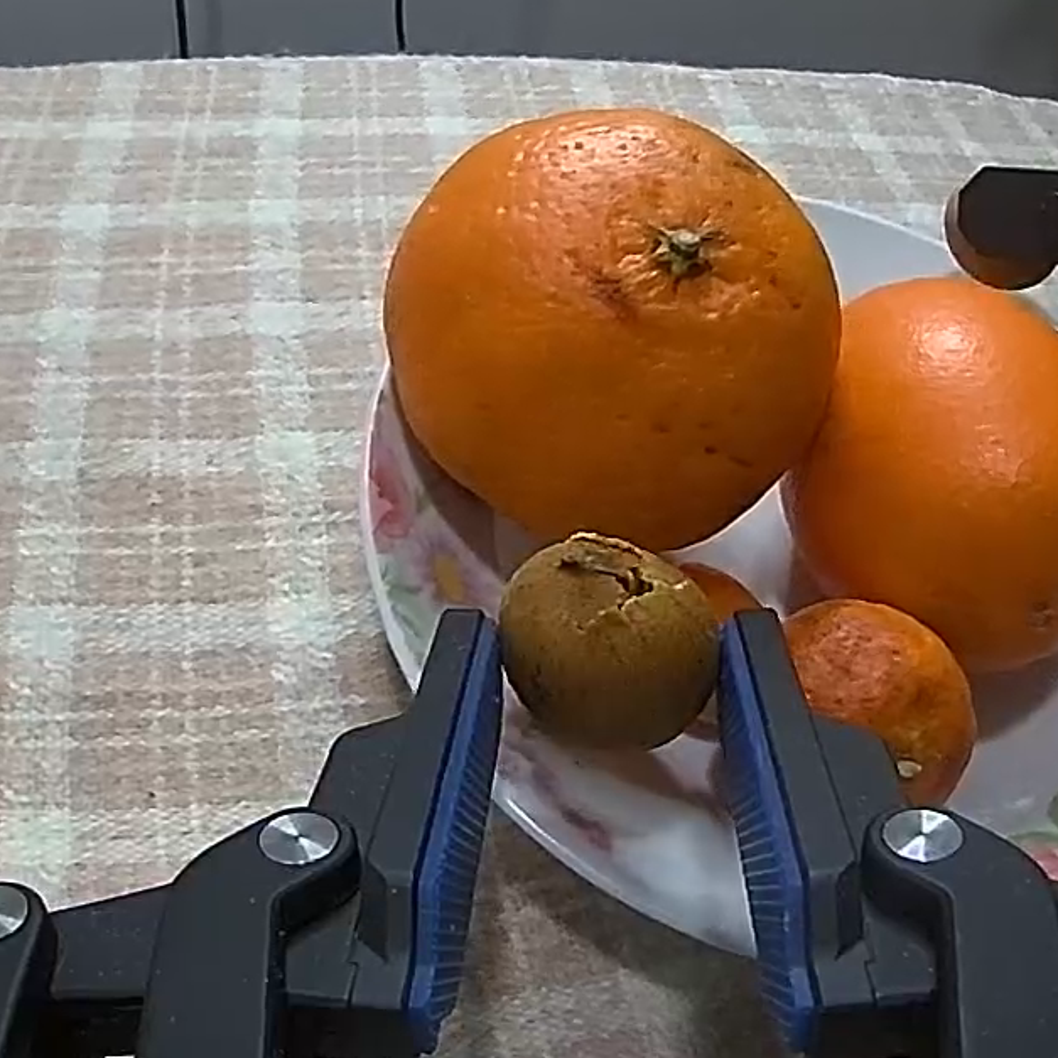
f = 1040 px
### What width must the gripper clear to close on the brown fruit at [606, 636]?
a: 0.025m
b: 0.055m
a: 0.025m

### Which is the far one, the brown fruit at [606, 636] or the small orange at [878, 667]?
a: the brown fruit
b: the small orange
b: the small orange

